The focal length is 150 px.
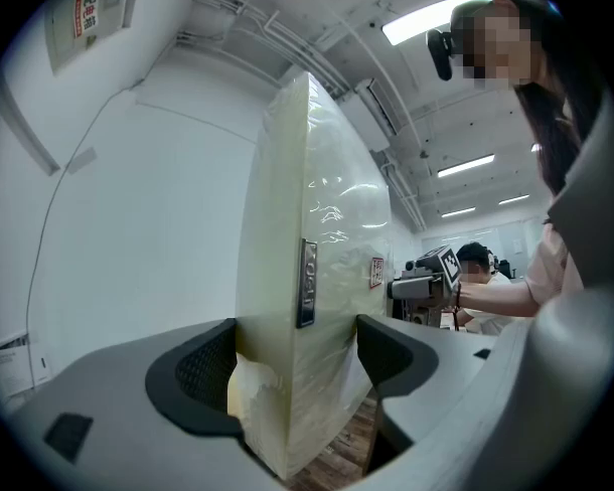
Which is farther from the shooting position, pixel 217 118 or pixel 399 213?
pixel 399 213

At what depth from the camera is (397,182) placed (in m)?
2.534

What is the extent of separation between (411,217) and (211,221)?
18.069ft

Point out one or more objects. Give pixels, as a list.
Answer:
- slab (317, 260)

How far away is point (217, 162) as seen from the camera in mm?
816

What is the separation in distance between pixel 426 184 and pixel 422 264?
5089mm

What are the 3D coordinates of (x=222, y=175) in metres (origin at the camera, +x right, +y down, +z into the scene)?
(-0.533, -0.446, 0.838)

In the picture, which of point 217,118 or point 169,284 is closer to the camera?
point 169,284

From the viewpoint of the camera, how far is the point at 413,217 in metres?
4.134

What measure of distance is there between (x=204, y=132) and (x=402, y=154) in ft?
12.397

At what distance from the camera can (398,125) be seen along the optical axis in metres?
1.473

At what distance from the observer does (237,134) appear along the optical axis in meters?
0.919

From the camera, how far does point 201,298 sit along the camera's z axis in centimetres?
68.2

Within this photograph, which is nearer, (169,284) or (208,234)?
(169,284)

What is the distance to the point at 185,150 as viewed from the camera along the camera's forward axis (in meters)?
0.668

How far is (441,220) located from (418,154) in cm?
305.5

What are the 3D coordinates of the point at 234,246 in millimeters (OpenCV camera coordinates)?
(-437, 4, 855)

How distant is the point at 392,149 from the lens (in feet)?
7.189
